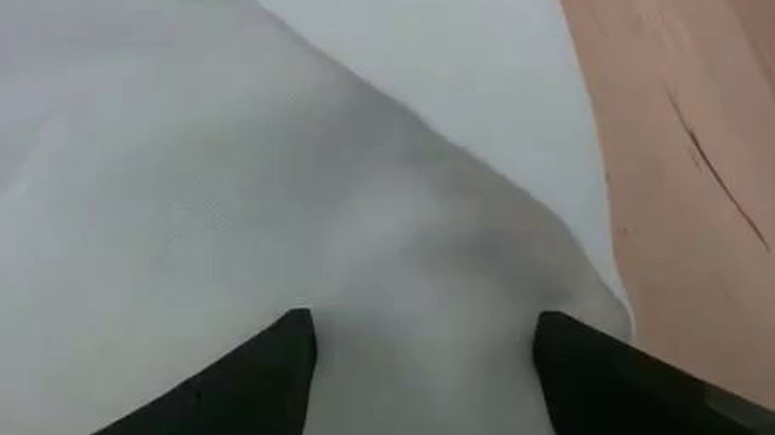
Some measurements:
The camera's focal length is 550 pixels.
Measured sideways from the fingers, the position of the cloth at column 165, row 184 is 5.1 cm to the left.
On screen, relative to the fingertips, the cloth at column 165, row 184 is higher.
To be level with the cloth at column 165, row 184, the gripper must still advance 0.8 cm.
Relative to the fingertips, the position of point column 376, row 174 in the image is higher.
